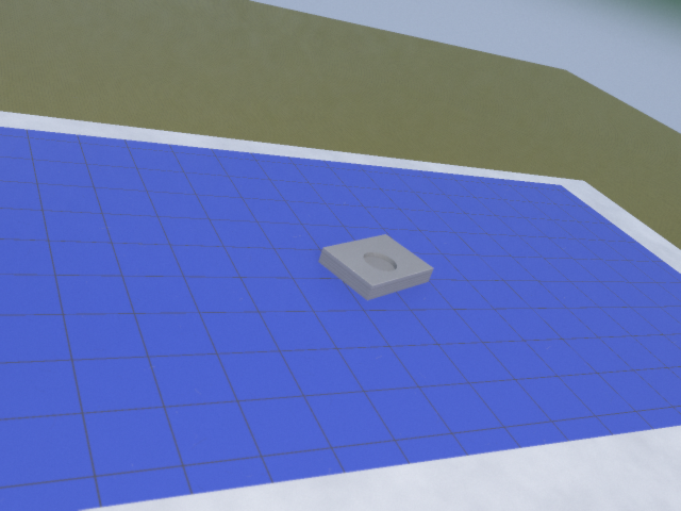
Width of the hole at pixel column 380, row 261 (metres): 0.03
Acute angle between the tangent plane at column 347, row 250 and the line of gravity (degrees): 90
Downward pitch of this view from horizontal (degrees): 27
